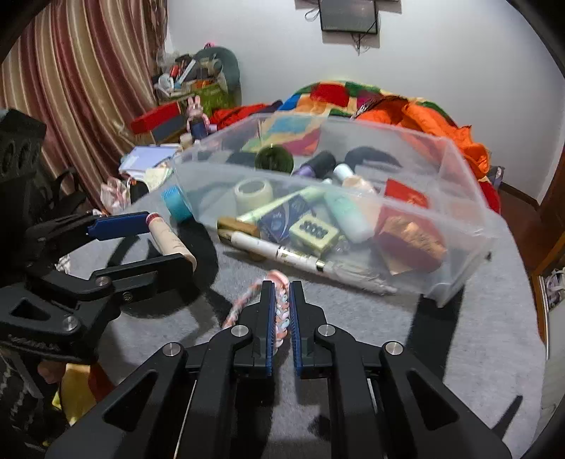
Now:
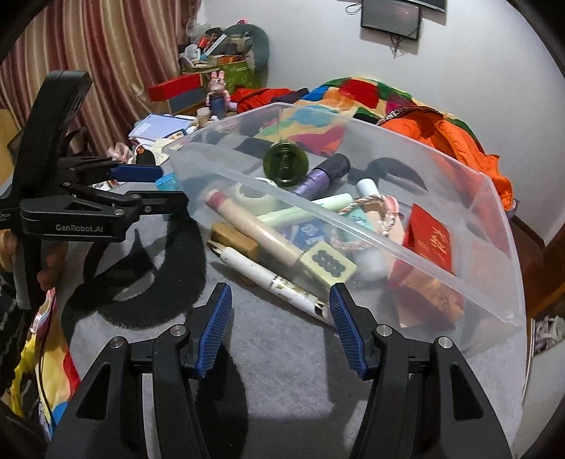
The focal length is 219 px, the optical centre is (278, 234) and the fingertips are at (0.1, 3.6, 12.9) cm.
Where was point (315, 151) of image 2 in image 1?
[297, 154]
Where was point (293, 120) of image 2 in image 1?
[273, 131]
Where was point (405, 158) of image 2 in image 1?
[378, 144]
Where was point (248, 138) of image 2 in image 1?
[235, 153]
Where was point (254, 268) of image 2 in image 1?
[261, 244]
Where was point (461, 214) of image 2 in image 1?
[436, 182]
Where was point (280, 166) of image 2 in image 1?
[269, 166]
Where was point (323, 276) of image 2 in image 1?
[310, 240]
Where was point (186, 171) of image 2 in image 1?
[187, 183]
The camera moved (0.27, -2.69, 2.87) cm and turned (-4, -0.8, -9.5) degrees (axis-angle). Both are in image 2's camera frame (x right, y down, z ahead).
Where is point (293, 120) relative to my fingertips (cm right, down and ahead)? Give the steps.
In image 1: (273, 131)
Lens distortion: too large to triangulate
Depth by eye: about 23.2 cm
Right of the camera: about 1.9 cm
Down from the camera: about -13.4 cm
Offset = (right, down, depth) - fingertips = (1.9, -13.4, 23.2) - (0.1, 3.6, 12.9) = (1.8, -17.0, 10.3) cm
Would closing now pinch that exact spot? no
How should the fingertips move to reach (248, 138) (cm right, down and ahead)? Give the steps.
In image 1: (235, 153)
Lens distortion: small
Without the rotation = (235, 153) rotated by (4, 0.8, 9.5) degrees = (253, 129)
Parallax in y = 129 - 138 = -9 px, too small to triangulate
Depth by eye: about 21.7 cm
Right of the camera: about -3.1 cm
Down from the camera: about -10.3 cm
Offset = (right, down, depth) - fingertips = (-3.1, -10.3, 21.7) - (0.1, 3.6, 12.9) = (-3.2, -13.9, 8.8) cm
Would closing now pinch that exact spot? no
